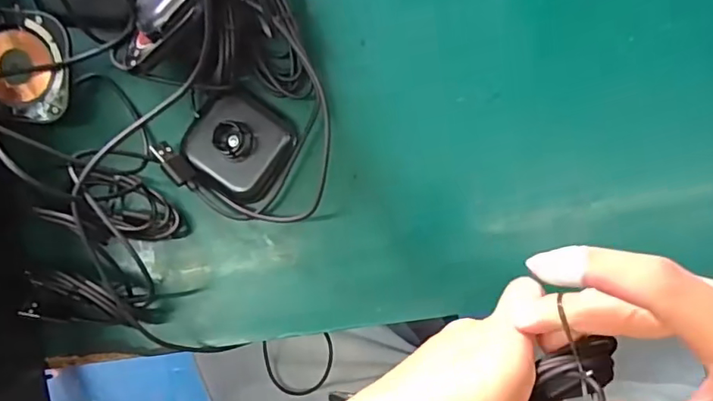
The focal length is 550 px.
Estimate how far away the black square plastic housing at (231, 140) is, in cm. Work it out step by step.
Edge pixels: (193, 122), (277, 180)
Physical size ≈ 6.0 cm
Size in the image = √((277 - 193)² + (180 - 122)²) = 102 px
Distance from the camera = focal length · physical size / size in the image = 550 · 6.0 / 102 = 32.4 cm
